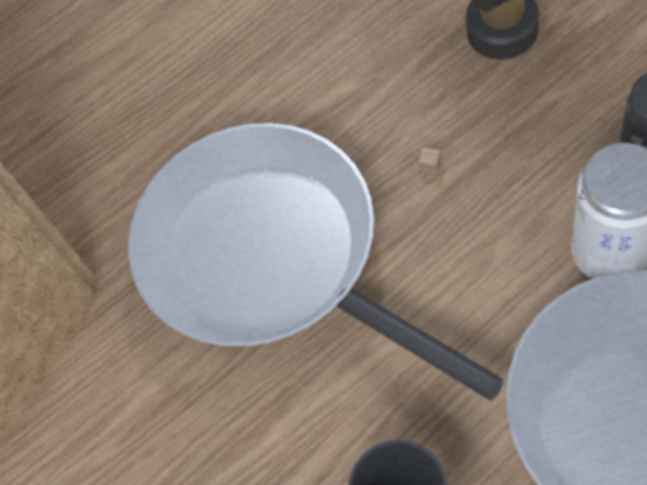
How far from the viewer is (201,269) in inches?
40.95

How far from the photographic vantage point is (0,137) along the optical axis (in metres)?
1.16

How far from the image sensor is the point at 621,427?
904mm

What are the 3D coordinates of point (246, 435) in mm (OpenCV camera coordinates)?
(-71, 176, 959)

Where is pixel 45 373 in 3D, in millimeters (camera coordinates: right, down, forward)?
(-270, 127, 1017)

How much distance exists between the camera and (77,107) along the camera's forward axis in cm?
116.2

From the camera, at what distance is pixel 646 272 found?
0.92 m

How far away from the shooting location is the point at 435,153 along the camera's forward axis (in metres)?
1.04

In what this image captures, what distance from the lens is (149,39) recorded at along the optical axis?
1189 mm

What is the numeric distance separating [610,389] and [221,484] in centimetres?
35.5

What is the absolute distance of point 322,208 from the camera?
1.05 metres

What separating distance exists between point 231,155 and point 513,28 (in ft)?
1.04

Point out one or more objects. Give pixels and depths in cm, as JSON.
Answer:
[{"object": "jar", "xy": [618, 210], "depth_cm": 84.9}]
